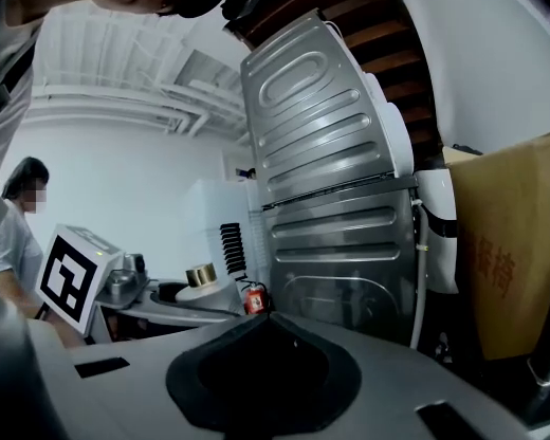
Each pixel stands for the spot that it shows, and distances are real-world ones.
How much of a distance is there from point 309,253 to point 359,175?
27.7 cm

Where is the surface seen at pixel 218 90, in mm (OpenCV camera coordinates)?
(-560, -1358, 1371)

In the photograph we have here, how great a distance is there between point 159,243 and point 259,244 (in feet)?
3.52

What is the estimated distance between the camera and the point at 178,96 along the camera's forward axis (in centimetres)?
133.6

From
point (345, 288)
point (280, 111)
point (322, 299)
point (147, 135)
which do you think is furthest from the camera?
point (147, 135)

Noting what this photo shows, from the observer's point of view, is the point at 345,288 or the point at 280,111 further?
the point at 280,111

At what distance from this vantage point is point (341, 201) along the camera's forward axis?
1.441 ft

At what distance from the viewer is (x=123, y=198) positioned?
120.7cm

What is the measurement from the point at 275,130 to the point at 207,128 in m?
2.08

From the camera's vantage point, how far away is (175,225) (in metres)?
1.58

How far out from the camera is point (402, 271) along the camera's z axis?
34.1 cm

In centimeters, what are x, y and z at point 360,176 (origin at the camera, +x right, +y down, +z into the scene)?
(22.9, -12.1, 40.3)

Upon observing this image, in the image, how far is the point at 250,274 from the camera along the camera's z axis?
4.319 ft

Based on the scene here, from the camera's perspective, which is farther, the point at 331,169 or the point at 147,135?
the point at 147,135

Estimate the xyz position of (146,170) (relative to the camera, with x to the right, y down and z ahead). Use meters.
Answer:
(-1.385, -0.569, 1.421)

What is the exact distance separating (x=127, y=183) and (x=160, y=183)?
0.35 meters

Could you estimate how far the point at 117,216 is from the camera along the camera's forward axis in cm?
114.7

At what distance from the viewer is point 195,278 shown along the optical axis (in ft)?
0.45

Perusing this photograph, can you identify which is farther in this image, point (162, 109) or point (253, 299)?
point (162, 109)

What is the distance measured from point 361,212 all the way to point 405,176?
160 millimetres

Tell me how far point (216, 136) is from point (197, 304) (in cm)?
261.9

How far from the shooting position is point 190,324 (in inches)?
3.80

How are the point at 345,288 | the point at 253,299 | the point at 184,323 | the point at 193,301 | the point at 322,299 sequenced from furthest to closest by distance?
the point at 253,299
the point at 322,299
the point at 345,288
the point at 193,301
the point at 184,323
